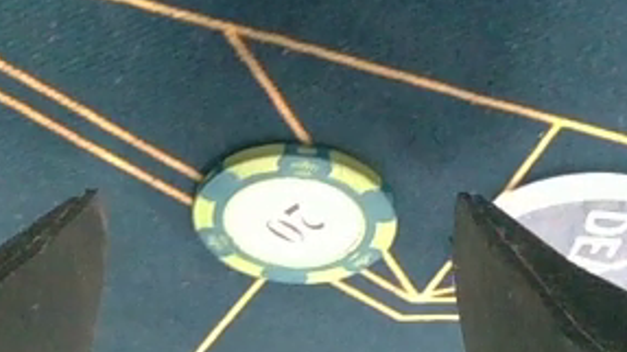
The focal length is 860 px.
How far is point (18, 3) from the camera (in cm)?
13.9
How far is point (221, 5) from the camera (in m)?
0.137
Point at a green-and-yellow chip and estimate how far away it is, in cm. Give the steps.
Location: (298, 213)
Edge pixels: (192, 202), (396, 226)
Apparent size = sqrt((396 - 192)^2 + (226 - 202)^2) = 205 px
Actual size ≈ 4.0 cm
Distance from the camera = focal length * actual size / apparent size = 860 * 4.0 / 205 = 16.8 cm
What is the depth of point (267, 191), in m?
0.164
